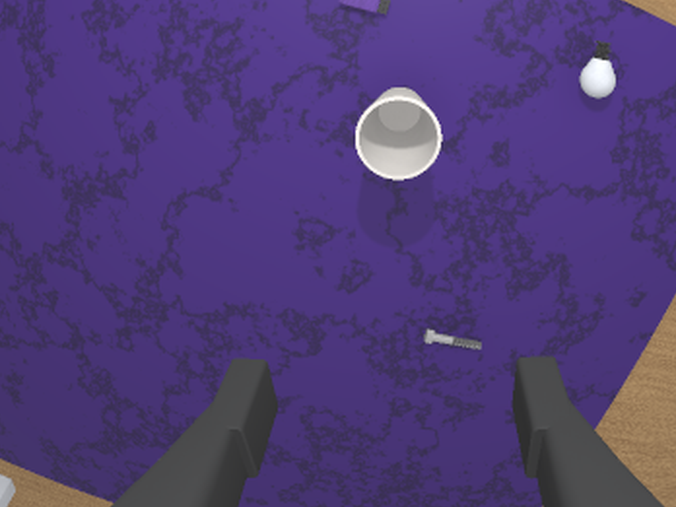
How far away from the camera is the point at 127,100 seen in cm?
51.9

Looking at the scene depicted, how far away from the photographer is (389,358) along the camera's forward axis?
0.63 meters

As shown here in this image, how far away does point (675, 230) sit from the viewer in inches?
20.15

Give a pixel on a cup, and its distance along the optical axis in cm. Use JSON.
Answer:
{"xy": [399, 135], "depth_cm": 49.2}

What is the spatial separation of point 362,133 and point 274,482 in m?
0.58

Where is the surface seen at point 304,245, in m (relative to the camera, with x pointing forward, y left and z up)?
(0.572, 0.037, 0.008)

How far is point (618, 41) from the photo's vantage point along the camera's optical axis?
43.4cm

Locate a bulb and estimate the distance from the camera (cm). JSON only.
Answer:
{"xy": [599, 72], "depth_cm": 42.3}

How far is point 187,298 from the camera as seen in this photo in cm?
62.0

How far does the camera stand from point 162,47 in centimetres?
49.2

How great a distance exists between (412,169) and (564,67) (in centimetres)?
19.7

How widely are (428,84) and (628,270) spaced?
0.31 metres

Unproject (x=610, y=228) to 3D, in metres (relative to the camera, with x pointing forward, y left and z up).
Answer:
(0.522, -0.295, 0.029)

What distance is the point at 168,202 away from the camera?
567 mm

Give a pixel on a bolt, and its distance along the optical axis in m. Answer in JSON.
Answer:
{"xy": [453, 340], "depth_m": 0.595}

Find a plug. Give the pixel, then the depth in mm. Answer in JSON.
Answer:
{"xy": [364, 0], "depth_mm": 443}

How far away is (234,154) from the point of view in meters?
0.53
